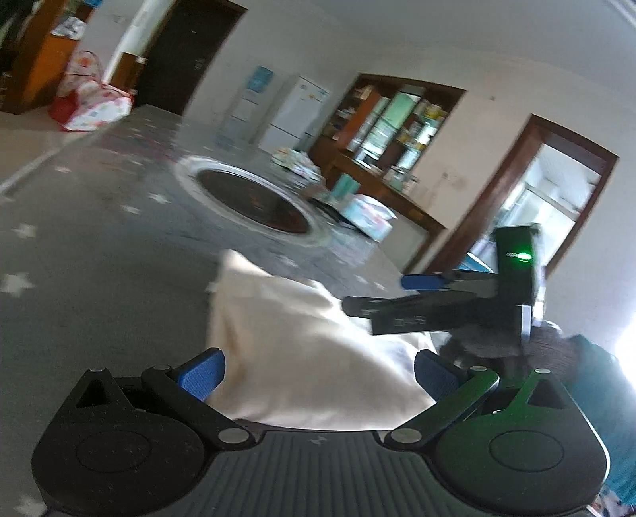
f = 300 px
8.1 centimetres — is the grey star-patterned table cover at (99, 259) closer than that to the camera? No.
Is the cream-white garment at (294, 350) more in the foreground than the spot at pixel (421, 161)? Yes.
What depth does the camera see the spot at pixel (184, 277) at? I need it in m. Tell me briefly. The depth of the spot at pixel (184, 277) is 0.232 metres.
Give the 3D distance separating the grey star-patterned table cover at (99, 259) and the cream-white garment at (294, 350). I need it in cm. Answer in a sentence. The segment joining the grey star-patterned table cover at (99, 259) and the cream-white garment at (294, 350) has a length of 16.8 centimetres.
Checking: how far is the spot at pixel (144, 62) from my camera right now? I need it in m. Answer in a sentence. Seen from the camera, the spot at pixel (144, 62) lies at a depth of 2.487 metres.
